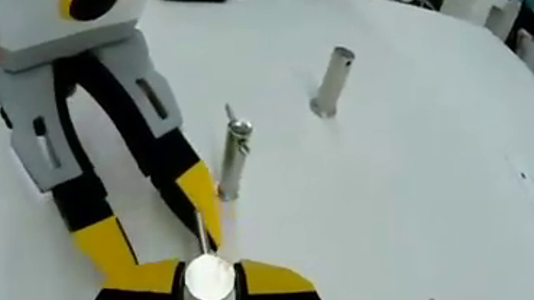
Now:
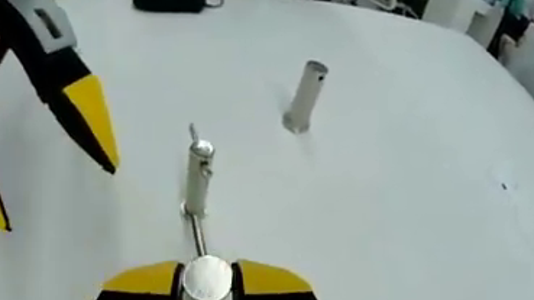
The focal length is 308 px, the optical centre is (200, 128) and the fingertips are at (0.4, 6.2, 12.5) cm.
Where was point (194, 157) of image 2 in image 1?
[232, 135]
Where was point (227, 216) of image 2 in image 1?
[257, 198]
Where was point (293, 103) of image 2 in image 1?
[320, 89]
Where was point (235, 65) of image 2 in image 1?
[261, 53]
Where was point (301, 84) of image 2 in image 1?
[329, 70]
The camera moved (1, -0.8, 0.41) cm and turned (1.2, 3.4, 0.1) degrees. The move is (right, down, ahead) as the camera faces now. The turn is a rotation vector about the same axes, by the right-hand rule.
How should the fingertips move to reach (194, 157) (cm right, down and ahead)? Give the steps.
Same point in image 1: (232, 135)
Lens distortion: small
With the camera's turn undone = (232, 135) rotated by (-1.2, -3.4, -0.1) degrees = (214, 141)
Disparity in x = 214 - 194 = 20 px
Pixels from centre = 214 - 200 = 14 px
Depth = (focal length * move right - pixels from centre * move ahead) / disparity = (308 * 1 - 14 * 0.41) / 20 = (308 - 5.74) / 20 = 302.26 / 20 = 15.1 cm
Right of the camera = (x - centre x) * depth / focal length = (194 - 200) * 15.1 / 308 = -0.3 cm
Down from the camera = (y - centre y) * depth / focal length = (157 - 128) * 15.1 / 308 = 1.4 cm
Offset = (right, down, depth) - fingertips = (-0.3, 1.4, 15.1) - (0.4, 6.2, 12.5) = (-0.7, -4.8, 2.6) cm
Between the fingers? no
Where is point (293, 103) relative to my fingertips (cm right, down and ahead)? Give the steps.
Same point in image 1: (320, 89)
Lens distortion: small
With the camera's turn undone = (320, 89) rotated by (-1.2, -3.4, -0.1) degrees = (299, 96)
Disparity in y = 96 - 103 = -7 px, too small to triangulate
Depth ~ 26.1 cm
Right of the camera ~ 8.1 cm
Down from the camera ~ -2.2 cm
Offset = (right, down, depth) - fingertips = (8.1, -2.2, 26.1) - (0.4, 6.2, 12.5) = (7.7, -8.4, 13.6) cm
Between the fingers? no
